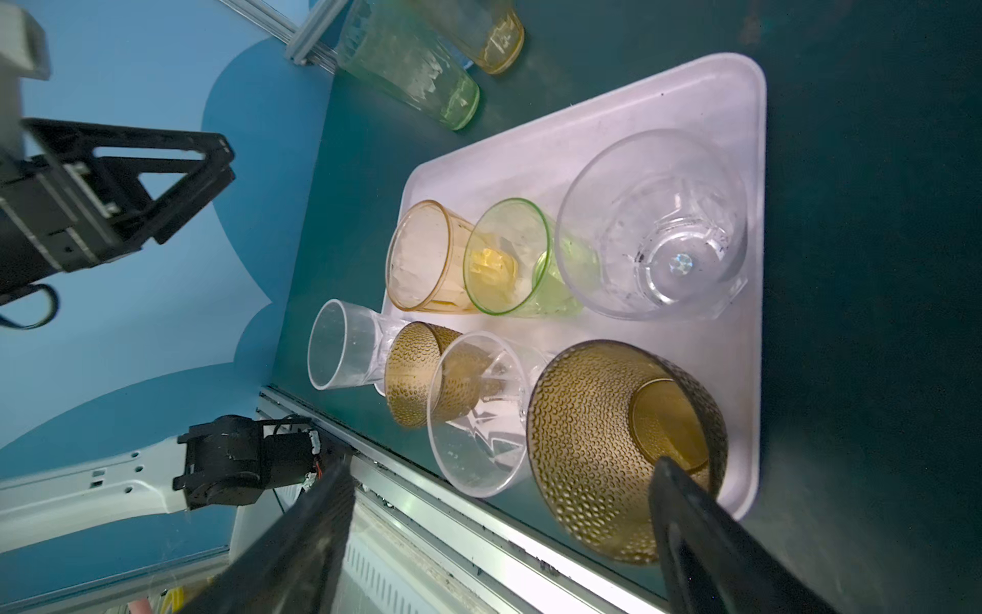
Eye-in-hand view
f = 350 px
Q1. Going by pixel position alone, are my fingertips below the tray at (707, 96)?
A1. yes

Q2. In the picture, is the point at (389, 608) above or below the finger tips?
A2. below

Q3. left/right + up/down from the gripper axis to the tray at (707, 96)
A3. right: 14.7 centimeters and up: 8.7 centimeters

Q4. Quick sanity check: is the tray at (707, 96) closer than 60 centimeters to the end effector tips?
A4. yes

